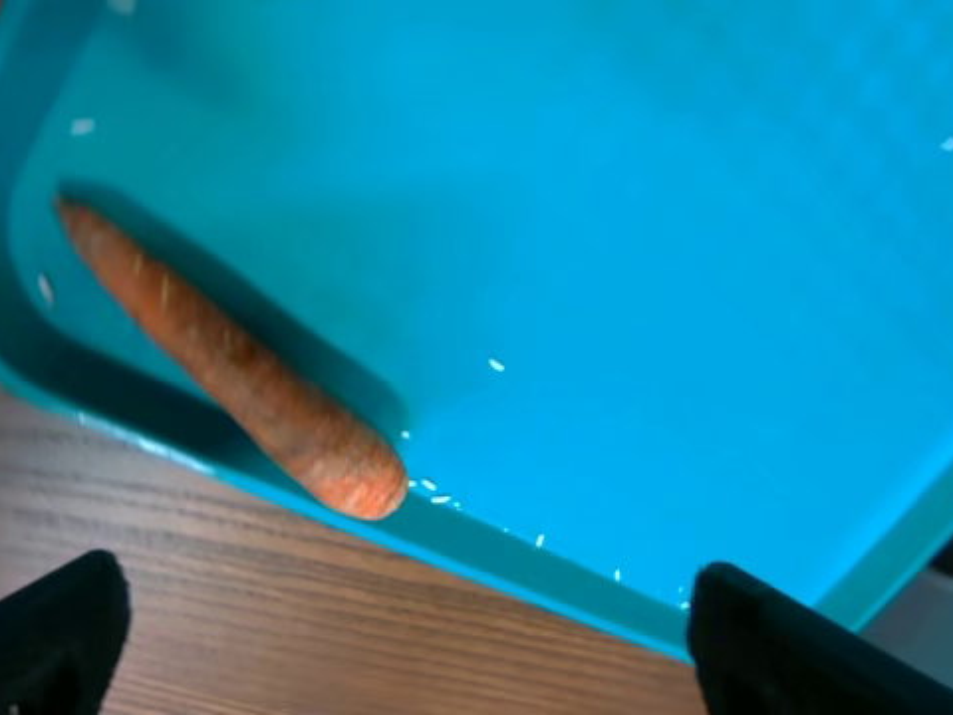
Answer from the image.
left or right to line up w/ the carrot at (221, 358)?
Left.
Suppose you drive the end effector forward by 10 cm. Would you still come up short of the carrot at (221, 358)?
No.
